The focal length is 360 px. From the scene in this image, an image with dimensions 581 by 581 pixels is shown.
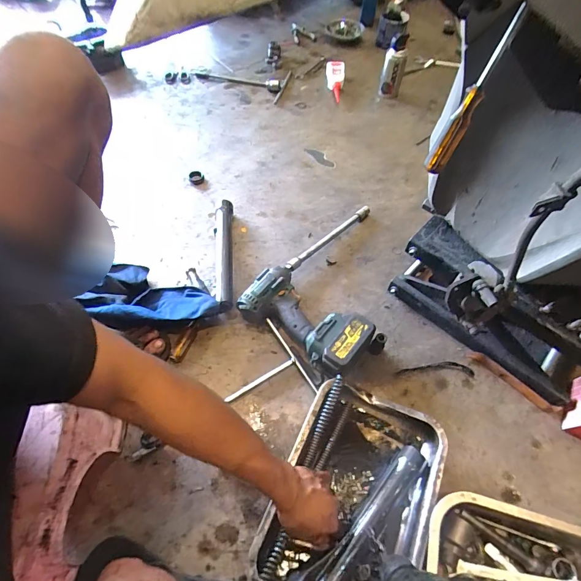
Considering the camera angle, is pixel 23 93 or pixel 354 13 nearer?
pixel 23 93

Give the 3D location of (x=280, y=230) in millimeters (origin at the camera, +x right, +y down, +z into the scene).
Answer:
(-25, -147, 869)

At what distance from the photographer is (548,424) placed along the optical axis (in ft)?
2.135

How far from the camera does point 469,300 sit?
1.751ft

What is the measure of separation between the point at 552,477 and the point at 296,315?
0.514 meters

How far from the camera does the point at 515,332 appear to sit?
29.27 inches

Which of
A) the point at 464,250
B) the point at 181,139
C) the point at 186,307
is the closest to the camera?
the point at 464,250

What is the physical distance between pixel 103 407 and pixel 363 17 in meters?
1.811

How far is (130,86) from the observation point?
118.9 cm

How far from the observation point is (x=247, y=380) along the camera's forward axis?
668 millimetres

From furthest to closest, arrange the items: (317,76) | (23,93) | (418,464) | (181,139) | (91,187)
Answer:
(317,76)
(181,139)
(418,464)
(91,187)
(23,93)

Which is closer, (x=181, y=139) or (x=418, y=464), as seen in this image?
(x=418, y=464)

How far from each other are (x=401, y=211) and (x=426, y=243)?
326 mm

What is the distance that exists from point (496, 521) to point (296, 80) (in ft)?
4.180

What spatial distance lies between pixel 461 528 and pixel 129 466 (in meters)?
0.520

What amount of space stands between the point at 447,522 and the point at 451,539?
0.020 meters

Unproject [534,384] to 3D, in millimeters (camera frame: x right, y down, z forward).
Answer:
(449, 173, 659)

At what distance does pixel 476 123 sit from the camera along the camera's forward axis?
0.556 meters

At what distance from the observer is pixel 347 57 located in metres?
1.376

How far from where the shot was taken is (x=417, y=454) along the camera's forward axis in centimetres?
57.4

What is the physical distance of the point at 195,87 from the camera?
114.2 centimetres

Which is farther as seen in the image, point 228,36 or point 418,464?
point 228,36

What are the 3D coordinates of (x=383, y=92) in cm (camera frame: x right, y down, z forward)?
(31.2, -66.0, 119.3)
